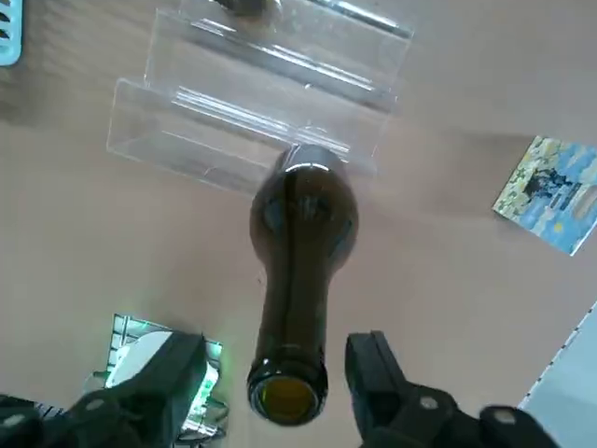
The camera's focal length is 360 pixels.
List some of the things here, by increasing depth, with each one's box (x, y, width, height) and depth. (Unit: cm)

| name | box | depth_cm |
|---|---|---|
| brown glass bottle | [247, 145, 111, 281] | 22.3 |
| light blue notebook | [493, 136, 104, 119] | 45.4 |
| clear acrylic display stand | [107, 0, 305, 194] | 50.4 |

